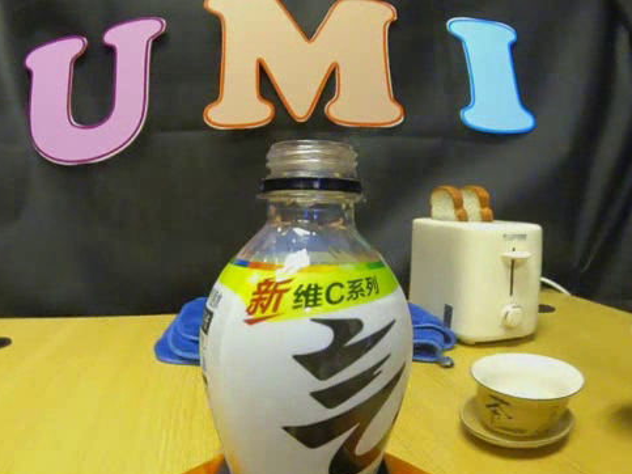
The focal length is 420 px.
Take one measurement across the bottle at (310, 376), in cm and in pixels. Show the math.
Physical span ≈ 5.0 cm
Edge pixels: (203, 376), (407, 376)
Span in the image = 407 - 203 = 204 px
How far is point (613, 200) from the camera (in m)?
0.713
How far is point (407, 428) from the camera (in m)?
0.297
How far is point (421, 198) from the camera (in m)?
0.752
